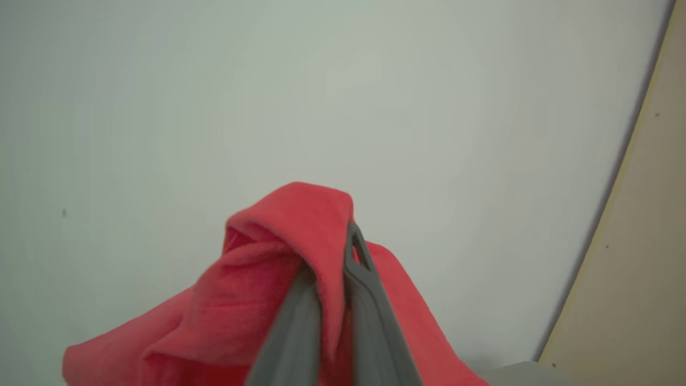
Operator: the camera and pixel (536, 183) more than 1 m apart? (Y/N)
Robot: N.
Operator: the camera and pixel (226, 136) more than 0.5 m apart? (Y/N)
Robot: N.
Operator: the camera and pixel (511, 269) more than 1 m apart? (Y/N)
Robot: N.
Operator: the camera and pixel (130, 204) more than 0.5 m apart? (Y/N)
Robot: N.
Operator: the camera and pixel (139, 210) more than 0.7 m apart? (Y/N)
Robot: N.
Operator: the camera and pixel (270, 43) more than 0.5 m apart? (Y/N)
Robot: N.
